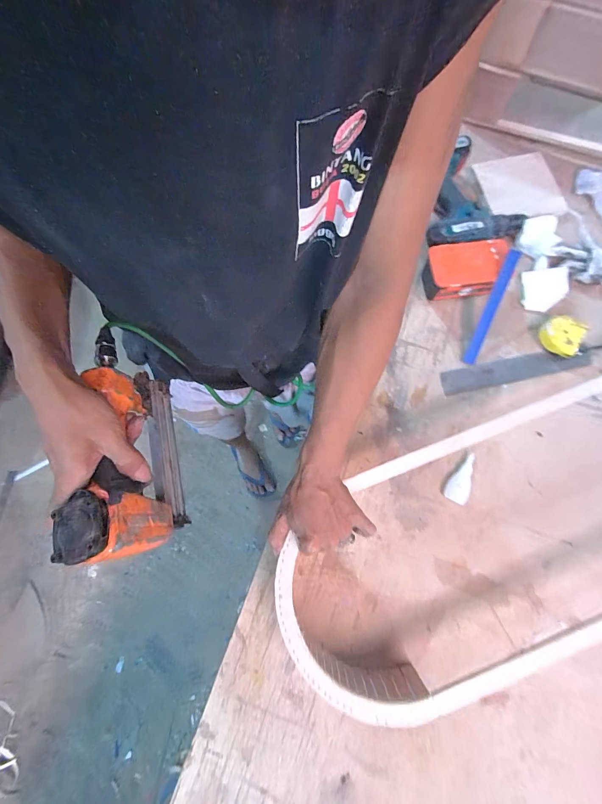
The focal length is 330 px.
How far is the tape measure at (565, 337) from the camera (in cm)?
61.5
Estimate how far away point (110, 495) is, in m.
0.35
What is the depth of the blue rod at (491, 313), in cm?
61.1
